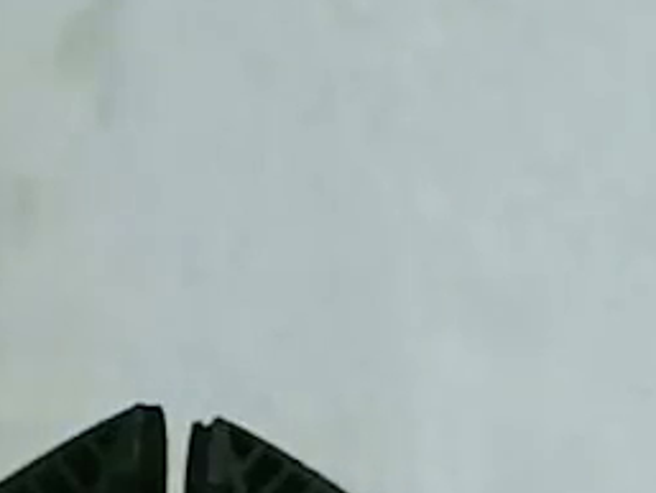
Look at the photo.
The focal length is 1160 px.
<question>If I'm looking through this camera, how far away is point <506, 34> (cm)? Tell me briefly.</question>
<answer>Estimated at 20.8 centimeters.</answer>
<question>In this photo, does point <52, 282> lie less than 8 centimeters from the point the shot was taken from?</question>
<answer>no</answer>
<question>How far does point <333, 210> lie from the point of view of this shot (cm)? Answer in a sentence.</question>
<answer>The camera is 20.6 centimeters from point <333, 210>.</answer>
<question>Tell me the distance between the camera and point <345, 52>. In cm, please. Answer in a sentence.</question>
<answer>The depth is 20.4 centimeters.</answer>
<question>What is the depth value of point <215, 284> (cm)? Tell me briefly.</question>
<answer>Estimated at 20.3 centimeters.</answer>
